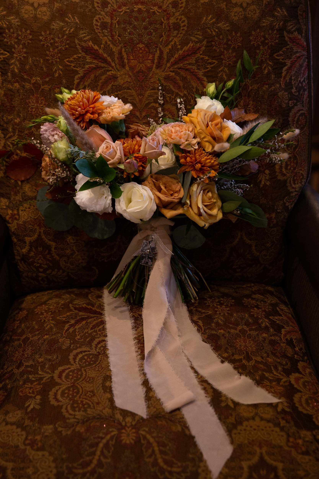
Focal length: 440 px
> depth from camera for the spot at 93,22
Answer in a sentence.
The camera is 77.2 centimeters from the spot at 93,22.
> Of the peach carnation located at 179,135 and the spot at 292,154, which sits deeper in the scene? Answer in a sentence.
The spot at 292,154, it's more distant.
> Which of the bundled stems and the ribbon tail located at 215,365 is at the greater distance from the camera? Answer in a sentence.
That's the bundled stems.
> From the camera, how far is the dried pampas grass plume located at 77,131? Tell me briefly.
Around 67.5 centimeters.
